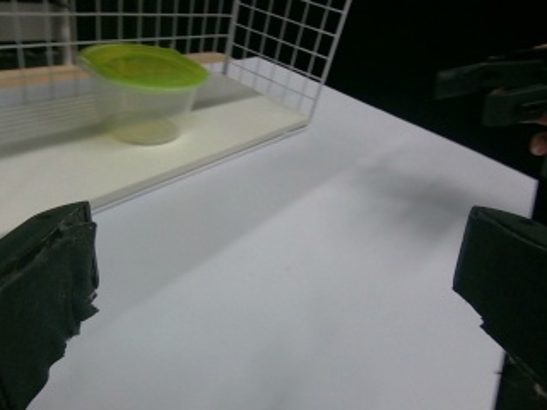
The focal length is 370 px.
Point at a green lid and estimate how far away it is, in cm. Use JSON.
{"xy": [149, 67], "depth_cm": 34.3}
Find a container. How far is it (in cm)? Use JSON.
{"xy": [154, 94], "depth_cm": 29.8}
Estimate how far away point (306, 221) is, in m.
0.320
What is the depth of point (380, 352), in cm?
22.7
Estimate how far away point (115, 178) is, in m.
0.287
